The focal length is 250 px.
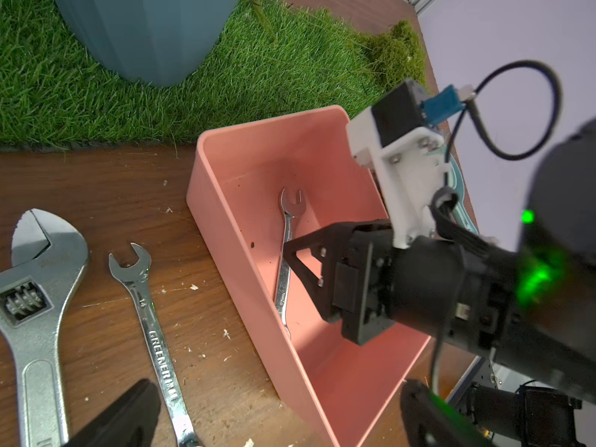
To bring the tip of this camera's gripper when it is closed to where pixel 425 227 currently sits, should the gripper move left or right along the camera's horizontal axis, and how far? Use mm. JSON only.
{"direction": "right", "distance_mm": 91}

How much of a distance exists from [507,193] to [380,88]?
398 millimetres

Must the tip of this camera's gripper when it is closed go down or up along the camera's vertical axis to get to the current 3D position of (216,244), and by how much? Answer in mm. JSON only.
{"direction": "up", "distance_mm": 39}

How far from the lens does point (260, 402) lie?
0.228 m

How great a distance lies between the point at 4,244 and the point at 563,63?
2.769 feet

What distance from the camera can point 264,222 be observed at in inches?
10.64

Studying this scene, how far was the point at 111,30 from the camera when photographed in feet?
0.522

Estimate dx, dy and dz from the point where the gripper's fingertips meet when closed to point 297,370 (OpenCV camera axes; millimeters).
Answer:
(7, 39, 74)

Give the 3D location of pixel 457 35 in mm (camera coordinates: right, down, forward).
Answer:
(367, -409, 644)

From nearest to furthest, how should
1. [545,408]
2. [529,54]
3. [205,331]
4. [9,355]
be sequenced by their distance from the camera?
[9,355] → [205,331] → [545,408] → [529,54]

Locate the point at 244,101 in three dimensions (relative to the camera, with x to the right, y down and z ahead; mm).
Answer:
(-58, -120, 269)

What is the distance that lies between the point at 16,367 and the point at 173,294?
10.0 centimetres

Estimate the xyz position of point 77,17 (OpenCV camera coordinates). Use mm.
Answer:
(-148, -128, 161)

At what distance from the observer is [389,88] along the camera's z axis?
1.402 ft

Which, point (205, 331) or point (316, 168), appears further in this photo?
point (316, 168)

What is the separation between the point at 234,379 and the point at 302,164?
0.225 meters

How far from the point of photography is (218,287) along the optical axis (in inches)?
8.92

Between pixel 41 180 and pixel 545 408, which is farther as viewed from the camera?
pixel 545 408

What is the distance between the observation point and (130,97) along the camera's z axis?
7.91 inches

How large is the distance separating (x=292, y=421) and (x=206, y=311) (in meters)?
0.140

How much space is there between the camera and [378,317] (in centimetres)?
16.2

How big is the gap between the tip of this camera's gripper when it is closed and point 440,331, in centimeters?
9.8

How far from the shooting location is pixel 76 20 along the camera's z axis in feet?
0.533

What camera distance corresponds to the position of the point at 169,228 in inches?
8.29

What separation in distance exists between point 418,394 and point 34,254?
0.224 meters

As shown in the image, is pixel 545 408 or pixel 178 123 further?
pixel 545 408

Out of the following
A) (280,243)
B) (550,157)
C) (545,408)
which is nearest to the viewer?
(550,157)
